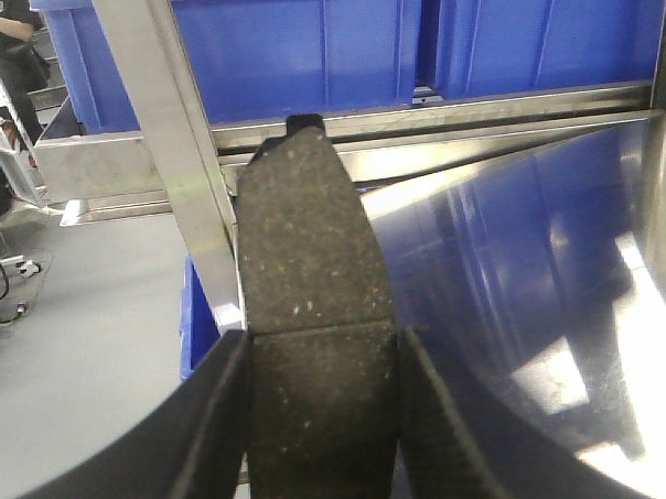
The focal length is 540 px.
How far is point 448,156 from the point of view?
655 millimetres

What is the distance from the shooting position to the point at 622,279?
436 millimetres

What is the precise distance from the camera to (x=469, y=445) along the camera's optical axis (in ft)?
0.248

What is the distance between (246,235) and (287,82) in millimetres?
614

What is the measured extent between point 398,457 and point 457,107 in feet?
1.974

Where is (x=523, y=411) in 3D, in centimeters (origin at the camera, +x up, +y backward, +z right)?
(-10.2, -34.9, 11.9)

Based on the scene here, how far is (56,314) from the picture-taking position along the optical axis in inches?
76.10

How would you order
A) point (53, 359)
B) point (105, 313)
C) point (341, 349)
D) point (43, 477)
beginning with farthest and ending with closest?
point (105, 313), point (53, 359), point (43, 477), point (341, 349)

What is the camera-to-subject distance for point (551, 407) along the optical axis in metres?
0.348

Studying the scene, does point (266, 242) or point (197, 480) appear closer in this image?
point (197, 480)

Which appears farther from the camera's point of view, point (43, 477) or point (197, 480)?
point (43, 477)

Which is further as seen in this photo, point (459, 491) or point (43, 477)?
point (43, 477)

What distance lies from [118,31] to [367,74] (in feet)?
1.080

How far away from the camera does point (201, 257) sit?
2.079 ft

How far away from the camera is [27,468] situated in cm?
140.8

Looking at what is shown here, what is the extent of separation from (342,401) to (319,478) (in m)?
0.018

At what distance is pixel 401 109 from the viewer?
653mm

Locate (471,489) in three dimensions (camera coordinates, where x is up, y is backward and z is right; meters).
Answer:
(-0.031, -0.071, 0.018)

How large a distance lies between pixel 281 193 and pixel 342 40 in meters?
0.610

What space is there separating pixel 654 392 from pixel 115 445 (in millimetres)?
356

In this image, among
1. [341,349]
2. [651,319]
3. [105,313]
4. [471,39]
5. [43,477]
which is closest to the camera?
[341,349]

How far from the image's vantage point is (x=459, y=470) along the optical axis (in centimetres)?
7.7

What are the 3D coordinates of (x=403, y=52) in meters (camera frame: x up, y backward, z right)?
(0.259, -0.706, 0.092)
